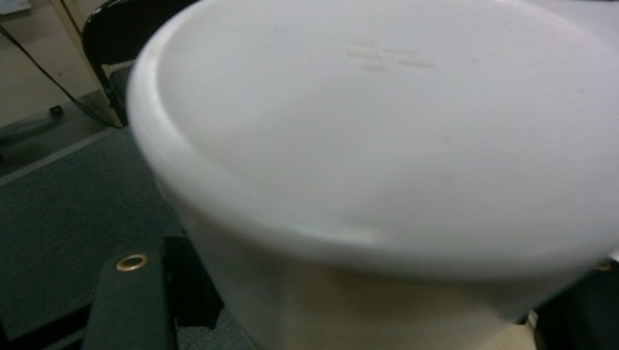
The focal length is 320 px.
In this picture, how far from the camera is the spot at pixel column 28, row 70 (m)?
The estimated depth of the spot at pixel column 28, row 70 from the camera is 1.336 metres.

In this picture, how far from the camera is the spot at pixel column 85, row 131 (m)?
The estimated depth of the spot at pixel column 85, row 131 from the camera is 1.501 metres.

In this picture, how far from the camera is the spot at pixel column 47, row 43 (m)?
The estimated depth of the spot at pixel column 47, row 43 from the camera is 1.330 metres.

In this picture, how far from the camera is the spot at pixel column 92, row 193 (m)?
The estimated depth of the spot at pixel column 92, row 193 from the camera is 0.390 metres.

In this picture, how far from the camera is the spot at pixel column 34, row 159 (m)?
The estimated depth of the spot at pixel column 34, row 159 from the camera is 1.376 metres.

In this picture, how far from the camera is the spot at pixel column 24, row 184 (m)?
The estimated depth of the spot at pixel column 24, row 184 from the camera is 0.397 metres.

